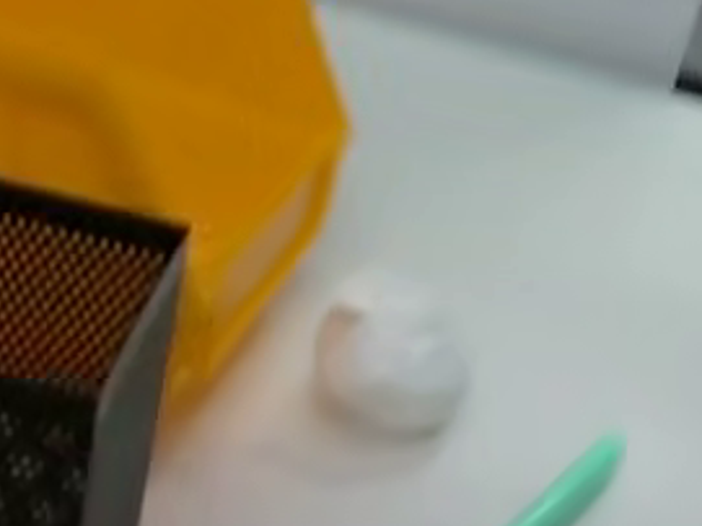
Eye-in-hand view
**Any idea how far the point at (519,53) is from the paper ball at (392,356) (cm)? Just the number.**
37.1

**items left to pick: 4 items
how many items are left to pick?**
There are 4 items left to pick.

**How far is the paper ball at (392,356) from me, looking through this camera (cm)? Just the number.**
50.6

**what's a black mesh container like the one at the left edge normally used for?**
A mesh container like that is normally used for holding small items.

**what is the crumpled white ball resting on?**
The crumpled white ball is resting on a white surface.

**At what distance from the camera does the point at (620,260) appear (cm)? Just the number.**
67.3

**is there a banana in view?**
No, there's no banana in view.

